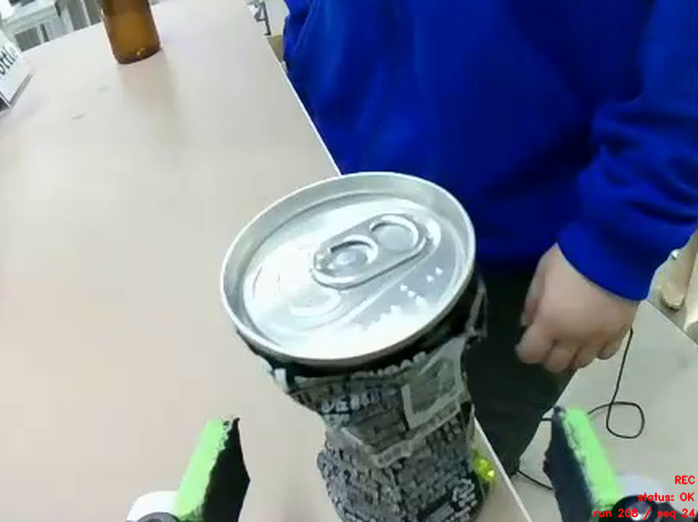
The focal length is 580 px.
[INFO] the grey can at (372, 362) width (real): 4.0 cm
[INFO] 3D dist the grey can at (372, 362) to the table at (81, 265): 27.1 cm
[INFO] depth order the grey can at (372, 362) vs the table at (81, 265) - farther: the table
